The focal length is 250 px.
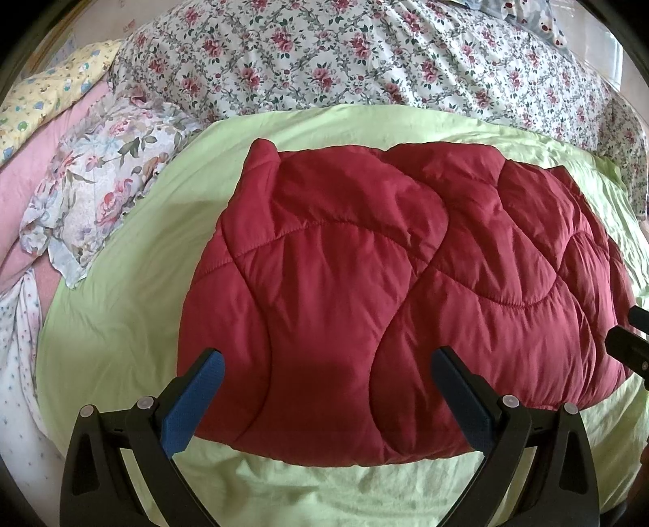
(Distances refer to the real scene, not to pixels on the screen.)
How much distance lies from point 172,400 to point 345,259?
0.476ft

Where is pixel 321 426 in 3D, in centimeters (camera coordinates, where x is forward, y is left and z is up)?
(13.8, 0.3, -9.9)

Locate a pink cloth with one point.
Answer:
(24, 178)

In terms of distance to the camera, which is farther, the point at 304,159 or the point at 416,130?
the point at 416,130

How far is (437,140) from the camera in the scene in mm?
438

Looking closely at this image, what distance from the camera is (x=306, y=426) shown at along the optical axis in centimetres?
13.9

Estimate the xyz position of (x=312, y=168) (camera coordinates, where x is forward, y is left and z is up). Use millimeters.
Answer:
(246, 14, 107)

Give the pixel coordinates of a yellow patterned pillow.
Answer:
(49,97)

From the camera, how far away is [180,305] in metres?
0.279

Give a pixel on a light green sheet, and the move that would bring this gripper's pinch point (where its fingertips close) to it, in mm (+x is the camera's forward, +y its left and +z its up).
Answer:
(114, 308), offset (153, 329, -23)

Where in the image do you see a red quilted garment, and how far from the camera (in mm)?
[385, 308], 164 mm

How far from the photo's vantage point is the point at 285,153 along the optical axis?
0.287 meters

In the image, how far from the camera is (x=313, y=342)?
157 millimetres

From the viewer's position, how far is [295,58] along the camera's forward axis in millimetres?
384

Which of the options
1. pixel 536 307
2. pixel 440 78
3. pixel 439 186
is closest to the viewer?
pixel 536 307

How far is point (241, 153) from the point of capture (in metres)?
0.428

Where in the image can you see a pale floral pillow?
(97,191)

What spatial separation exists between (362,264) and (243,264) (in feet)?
0.302

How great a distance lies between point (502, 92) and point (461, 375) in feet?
2.346

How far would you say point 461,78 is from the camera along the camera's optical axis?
0.393 meters

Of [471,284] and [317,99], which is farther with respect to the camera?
[317,99]

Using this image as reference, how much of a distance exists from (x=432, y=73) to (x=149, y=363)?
2.434ft

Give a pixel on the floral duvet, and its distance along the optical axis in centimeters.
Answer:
(365, 61), 38.9 centimeters
